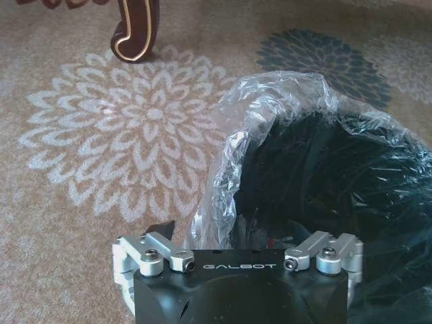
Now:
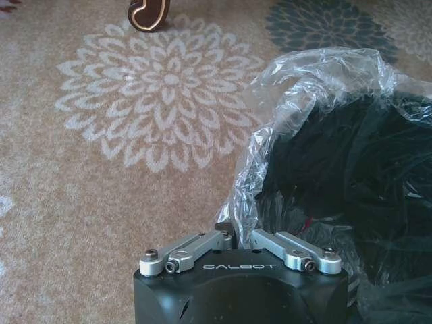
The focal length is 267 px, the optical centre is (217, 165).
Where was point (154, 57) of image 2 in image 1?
[138, 89]
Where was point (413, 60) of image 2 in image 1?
[407, 99]
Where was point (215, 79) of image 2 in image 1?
[203, 114]
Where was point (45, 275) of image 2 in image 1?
out of view
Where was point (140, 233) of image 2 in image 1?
[105, 299]
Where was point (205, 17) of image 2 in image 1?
[194, 50]
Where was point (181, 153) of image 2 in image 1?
[162, 198]
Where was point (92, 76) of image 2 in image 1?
[66, 109]
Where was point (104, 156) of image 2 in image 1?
[71, 201]
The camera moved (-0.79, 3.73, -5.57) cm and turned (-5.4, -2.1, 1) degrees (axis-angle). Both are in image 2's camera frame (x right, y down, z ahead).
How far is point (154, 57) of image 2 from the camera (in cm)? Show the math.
In image 1: (138, 89)
Lens distortion: small
Corrected for the turn = (138, 89) rotated by (5.4, 2.1, -1) degrees = (145, 63)
Shift in x = 145 - 154 = -9 px, too small to triangulate
Depth ≈ 59.7 cm
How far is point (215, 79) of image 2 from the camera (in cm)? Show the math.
In image 1: (203, 114)
Lens distortion: small
Corrected for the turn = (203, 114) rotated by (5.4, 2.1, -1) degrees = (211, 88)
Shift in y = 88 - 79 = 9 px, too small to triangulate
Depth ≈ 59.3 cm
